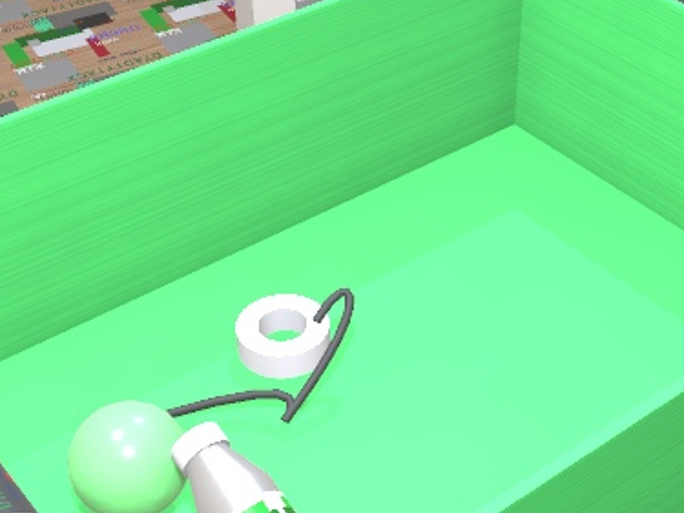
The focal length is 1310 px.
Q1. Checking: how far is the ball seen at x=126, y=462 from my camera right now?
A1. 0.705m

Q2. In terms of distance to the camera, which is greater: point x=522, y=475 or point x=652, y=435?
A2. point x=522, y=475

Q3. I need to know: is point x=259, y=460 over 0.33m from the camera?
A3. yes

